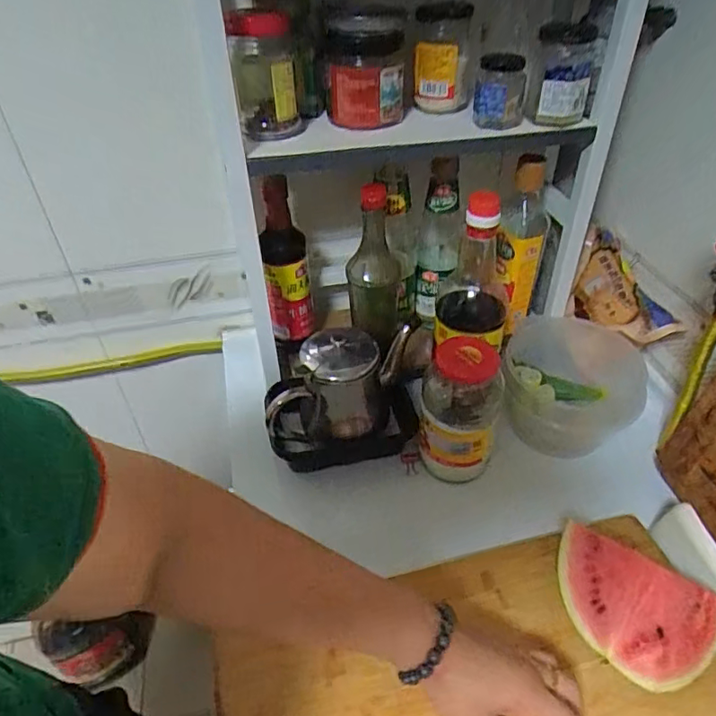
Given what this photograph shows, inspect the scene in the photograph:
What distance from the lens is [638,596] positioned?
0.45 meters

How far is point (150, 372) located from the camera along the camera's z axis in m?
0.85

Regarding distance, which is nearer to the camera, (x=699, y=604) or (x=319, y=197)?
(x=699, y=604)

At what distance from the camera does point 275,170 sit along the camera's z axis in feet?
1.85

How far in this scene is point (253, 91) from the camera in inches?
23.11

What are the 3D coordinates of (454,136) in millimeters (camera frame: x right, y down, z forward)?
(93, -214, 536)

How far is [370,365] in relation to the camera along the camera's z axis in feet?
1.95

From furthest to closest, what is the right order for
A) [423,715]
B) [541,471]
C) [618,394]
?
1. [541,471]
2. [618,394]
3. [423,715]

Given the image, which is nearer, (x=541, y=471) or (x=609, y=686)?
(x=609, y=686)

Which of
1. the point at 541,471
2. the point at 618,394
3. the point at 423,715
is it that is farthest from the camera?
the point at 541,471

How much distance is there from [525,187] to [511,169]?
1.04 inches

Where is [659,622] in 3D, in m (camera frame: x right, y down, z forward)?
(0.236, 0.207, 0.434)

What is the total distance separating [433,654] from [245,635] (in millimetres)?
200

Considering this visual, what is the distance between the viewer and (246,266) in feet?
2.50

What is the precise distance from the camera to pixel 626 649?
442 mm

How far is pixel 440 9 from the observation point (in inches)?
20.59

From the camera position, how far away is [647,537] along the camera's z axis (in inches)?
22.52

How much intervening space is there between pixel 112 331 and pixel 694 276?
759 mm

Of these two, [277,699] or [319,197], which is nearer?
[277,699]

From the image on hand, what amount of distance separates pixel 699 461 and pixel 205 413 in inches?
26.80

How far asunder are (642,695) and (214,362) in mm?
668

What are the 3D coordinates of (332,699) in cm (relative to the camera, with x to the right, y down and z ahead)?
(-2.1, 28.6, 46.5)

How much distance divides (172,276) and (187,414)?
0.25m
